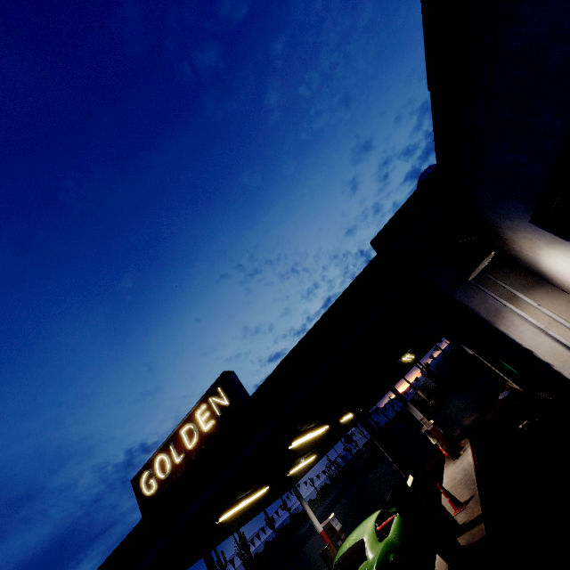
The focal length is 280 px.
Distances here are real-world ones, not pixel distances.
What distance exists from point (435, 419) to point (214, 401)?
97.2 ft

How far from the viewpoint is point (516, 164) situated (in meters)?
2.53

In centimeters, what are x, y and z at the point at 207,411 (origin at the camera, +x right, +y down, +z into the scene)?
(-244, 395, 894)

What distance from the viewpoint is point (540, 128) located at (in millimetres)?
2068

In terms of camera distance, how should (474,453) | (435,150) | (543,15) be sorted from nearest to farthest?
1. (543,15)
2. (435,150)
3. (474,453)

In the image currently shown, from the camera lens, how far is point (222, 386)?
8.86 meters

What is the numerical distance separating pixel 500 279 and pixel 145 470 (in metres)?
11.5

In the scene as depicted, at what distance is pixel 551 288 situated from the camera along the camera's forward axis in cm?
395

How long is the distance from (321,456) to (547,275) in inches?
696

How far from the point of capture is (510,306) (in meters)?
4.02

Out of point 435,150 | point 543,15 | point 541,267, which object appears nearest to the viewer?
point 543,15

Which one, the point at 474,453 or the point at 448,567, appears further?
the point at 474,453

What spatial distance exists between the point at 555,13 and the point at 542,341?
3.86m

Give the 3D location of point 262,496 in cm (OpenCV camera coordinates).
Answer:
(-104, 965, 1301)

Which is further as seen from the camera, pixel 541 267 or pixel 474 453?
pixel 474 453

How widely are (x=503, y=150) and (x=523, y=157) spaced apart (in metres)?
0.16

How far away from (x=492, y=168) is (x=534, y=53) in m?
1.27

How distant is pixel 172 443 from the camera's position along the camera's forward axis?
9.34m

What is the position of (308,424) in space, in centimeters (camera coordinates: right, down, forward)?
(75, 444, 909)

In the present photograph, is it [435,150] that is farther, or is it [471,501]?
[471,501]

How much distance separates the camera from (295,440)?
8.73 m

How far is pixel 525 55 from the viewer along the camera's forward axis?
1.73 meters

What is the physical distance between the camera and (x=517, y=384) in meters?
9.72
